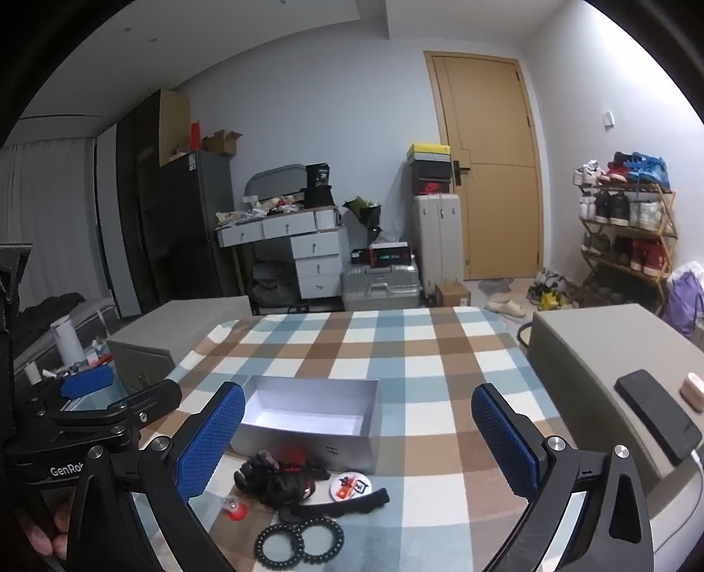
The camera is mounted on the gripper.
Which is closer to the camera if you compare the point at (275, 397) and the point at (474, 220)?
the point at (275, 397)

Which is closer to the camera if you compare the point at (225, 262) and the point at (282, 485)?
the point at (282, 485)

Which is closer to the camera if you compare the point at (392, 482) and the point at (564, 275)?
the point at (392, 482)

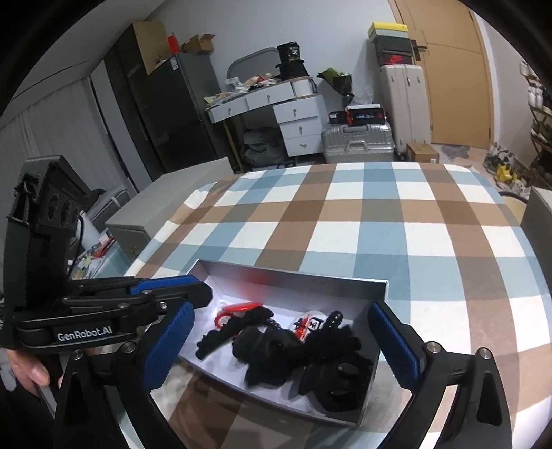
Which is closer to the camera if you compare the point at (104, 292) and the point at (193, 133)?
the point at (104, 292)

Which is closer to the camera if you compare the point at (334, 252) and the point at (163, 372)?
the point at (163, 372)

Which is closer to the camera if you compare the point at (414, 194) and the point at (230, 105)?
the point at (414, 194)

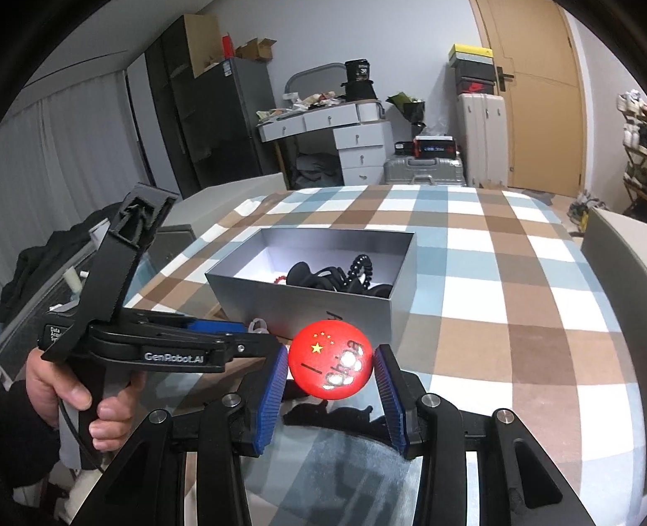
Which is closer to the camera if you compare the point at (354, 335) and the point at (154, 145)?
the point at (354, 335)

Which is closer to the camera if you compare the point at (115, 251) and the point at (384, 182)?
the point at (115, 251)

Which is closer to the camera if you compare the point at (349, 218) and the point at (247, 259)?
the point at (247, 259)

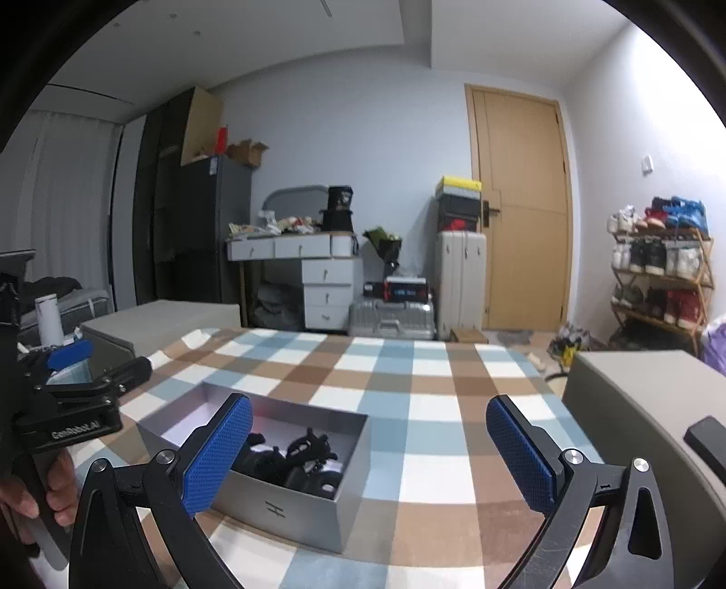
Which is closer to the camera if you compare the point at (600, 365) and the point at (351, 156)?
the point at (600, 365)

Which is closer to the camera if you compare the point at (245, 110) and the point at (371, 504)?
the point at (371, 504)

